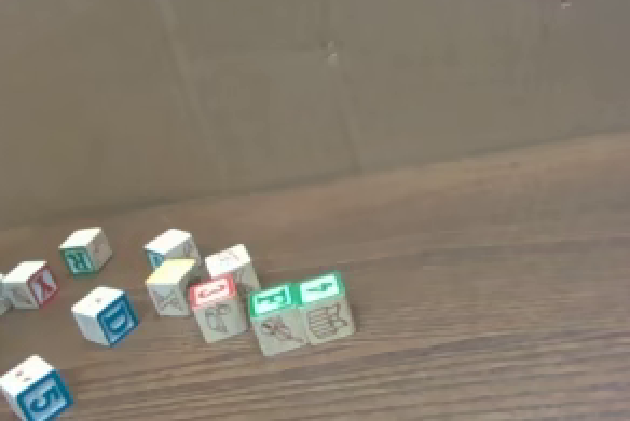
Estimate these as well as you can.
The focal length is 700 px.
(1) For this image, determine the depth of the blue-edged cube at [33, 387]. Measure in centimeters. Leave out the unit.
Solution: 44.0
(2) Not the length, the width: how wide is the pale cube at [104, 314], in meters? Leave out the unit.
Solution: 0.043
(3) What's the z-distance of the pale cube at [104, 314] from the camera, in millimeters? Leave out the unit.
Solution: 504
